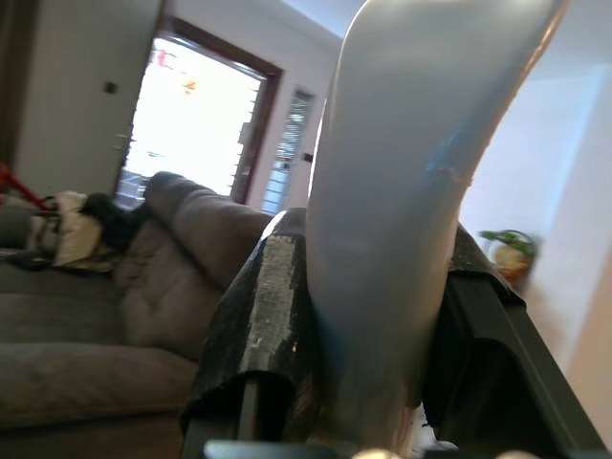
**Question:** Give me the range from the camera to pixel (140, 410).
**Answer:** Around 83.2 centimeters.

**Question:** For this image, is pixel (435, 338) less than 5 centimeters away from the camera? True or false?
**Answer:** False.

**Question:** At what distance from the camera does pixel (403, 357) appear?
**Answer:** Around 6.3 centimeters.

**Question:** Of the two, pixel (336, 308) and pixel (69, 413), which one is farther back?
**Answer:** Pixel (69, 413).

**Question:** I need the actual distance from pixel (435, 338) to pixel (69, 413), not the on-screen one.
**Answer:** Around 93.7 centimeters.

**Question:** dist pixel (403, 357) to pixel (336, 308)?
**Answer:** Around 1.4 centimeters.

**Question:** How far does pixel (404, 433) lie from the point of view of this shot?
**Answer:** Around 6.9 centimeters.

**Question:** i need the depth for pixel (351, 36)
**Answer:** Around 6.6 centimeters.

